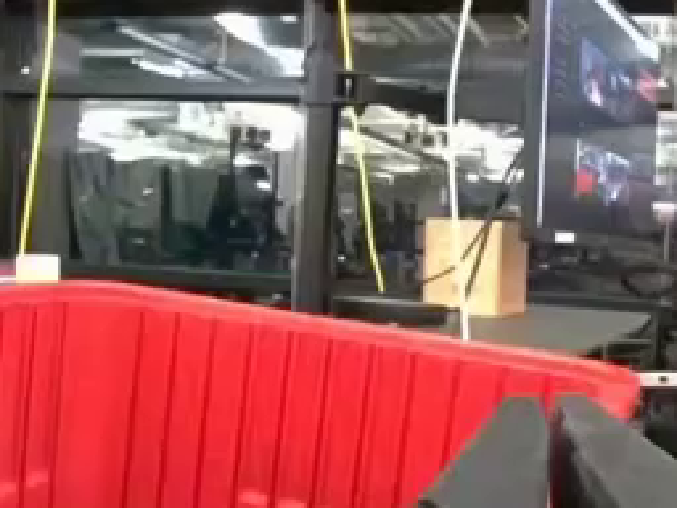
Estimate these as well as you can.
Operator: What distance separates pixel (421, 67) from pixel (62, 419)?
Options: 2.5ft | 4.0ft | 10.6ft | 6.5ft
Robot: 10.6ft
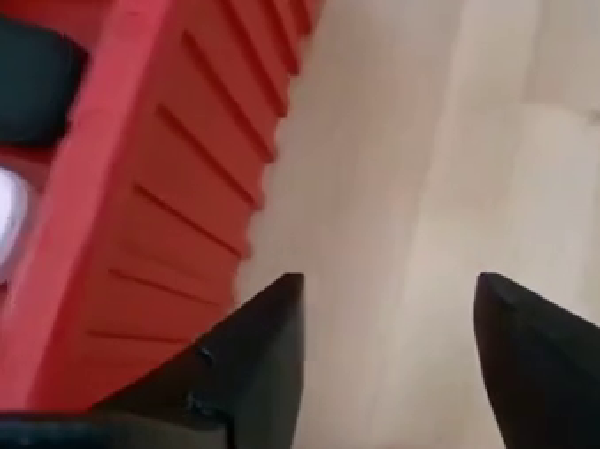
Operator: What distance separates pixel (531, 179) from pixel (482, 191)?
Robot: 0.1ft
